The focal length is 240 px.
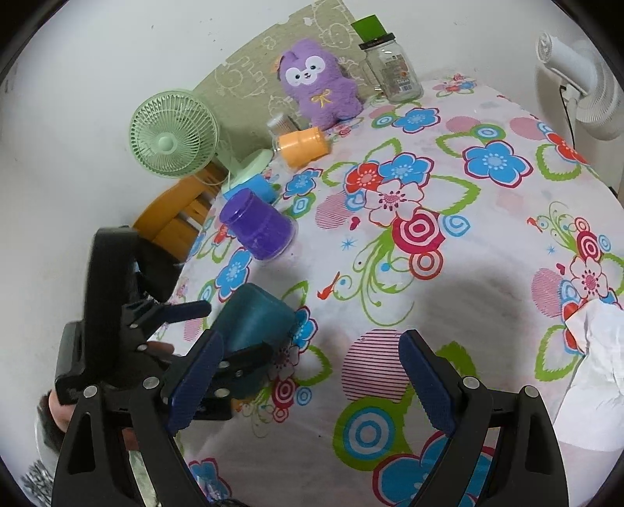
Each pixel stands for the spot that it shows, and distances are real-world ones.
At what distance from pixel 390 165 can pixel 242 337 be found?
25.9 cm

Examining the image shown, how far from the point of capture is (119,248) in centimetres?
9.0

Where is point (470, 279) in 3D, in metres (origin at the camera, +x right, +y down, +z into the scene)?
(0.119, 0.010, 0.150)

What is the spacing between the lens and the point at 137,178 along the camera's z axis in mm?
690

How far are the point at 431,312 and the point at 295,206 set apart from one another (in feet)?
0.815

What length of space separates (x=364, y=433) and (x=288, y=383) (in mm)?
83

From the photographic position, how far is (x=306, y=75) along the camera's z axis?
381 mm

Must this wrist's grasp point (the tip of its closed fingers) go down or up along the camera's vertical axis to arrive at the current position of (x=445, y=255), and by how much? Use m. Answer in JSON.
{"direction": "up", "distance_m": 0.046}

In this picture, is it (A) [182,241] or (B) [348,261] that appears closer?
(B) [348,261]

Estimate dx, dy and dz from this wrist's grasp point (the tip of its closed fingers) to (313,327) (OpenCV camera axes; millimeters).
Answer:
(2, 18, 82)

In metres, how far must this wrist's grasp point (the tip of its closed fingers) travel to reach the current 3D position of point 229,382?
0.069

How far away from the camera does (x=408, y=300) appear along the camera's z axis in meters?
0.174

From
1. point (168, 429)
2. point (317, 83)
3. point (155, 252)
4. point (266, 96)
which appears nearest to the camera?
point (168, 429)

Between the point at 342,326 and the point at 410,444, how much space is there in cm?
11.1

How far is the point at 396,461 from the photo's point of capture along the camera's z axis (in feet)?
0.361

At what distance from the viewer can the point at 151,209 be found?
781 mm

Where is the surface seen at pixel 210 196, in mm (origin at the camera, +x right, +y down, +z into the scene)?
(-353, -246, 772)

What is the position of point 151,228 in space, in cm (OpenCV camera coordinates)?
(-69.1, -16.4, 87.0)

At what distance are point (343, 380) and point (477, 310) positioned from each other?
0.365 ft

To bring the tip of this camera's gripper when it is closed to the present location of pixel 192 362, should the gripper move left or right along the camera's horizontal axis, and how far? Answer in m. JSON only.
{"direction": "left", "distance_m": 0.049}

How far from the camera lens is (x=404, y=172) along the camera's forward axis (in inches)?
9.84

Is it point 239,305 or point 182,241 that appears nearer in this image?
point 239,305

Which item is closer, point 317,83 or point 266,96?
point 317,83

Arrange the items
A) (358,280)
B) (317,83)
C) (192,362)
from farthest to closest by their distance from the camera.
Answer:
(317,83), (358,280), (192,362)

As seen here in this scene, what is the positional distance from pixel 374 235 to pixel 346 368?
12.8 centimetres

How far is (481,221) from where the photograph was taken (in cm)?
16.6

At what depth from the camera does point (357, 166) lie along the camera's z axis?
0.312 m
